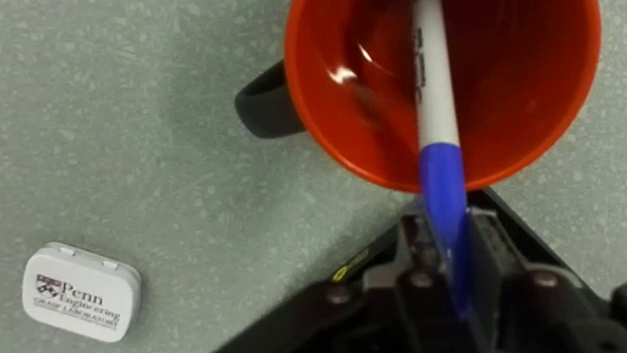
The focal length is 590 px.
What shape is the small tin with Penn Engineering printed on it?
A rectangle with rounded corners
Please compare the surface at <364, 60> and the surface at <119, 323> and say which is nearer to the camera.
the surface at <364, 60>
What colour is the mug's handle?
Black or dark grey
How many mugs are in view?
There is one mug.
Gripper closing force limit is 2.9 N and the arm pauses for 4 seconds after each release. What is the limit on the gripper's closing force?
2.9 N
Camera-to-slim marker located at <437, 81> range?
18.8 centimeters
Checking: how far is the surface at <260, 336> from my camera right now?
10.8 centimeters
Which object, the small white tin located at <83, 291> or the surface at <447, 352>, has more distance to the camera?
the small white tin located at <83, 291>
